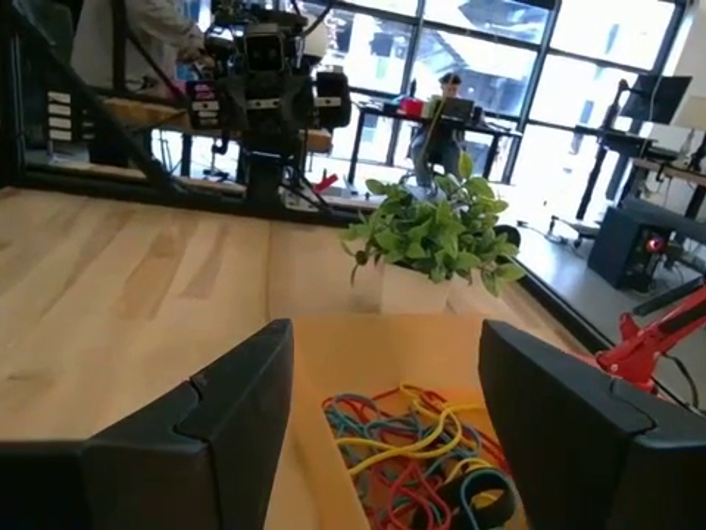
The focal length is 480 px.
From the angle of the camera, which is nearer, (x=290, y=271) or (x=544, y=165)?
(x=290, y=271)

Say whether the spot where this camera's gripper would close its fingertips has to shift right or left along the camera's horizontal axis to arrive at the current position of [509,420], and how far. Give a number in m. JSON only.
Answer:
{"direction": "right", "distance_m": 0.020}

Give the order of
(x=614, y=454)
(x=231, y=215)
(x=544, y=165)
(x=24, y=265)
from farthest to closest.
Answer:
(x=544, y=165), (x=231, y=215), (x=24, y=265), (x=614, y=454)

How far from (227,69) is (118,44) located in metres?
1.259

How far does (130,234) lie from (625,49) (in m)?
5.048

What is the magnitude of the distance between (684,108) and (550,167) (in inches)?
52.79

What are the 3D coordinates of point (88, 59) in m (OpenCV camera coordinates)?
(-0.856, -0.665, 1.533)

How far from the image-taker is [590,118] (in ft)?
14.900

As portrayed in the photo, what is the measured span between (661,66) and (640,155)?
129.8 centimetres

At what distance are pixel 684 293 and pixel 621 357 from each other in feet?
0.242

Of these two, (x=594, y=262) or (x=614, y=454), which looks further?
(x=594, y=262)

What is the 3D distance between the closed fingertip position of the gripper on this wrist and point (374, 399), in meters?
0.281

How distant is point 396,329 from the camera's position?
37.3 centimetres

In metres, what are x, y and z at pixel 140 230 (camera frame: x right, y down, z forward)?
(-0.270, -0.044, 0.607)

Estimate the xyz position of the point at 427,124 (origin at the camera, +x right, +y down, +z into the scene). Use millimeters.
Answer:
(625, -1187, 4048)

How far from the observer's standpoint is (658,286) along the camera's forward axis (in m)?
3.293

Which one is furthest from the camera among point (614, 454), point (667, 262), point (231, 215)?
point (667, 262)

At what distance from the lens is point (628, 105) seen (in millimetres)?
3913

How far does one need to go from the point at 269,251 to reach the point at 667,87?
13.559 ft

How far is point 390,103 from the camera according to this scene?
411.5 centimetres

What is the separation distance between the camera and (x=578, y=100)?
4494 mm

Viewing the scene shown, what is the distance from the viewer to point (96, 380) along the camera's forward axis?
0.340 metres

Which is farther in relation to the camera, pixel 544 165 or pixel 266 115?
pixel 544 165

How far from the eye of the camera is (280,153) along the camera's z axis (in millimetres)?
712

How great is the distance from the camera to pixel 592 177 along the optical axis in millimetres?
4193

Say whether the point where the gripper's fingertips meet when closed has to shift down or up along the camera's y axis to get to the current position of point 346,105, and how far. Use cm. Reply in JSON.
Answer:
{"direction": "up", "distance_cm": 20.1}

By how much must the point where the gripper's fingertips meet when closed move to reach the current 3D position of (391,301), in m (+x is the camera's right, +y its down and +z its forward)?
(0.029, 0.018, 0.374)
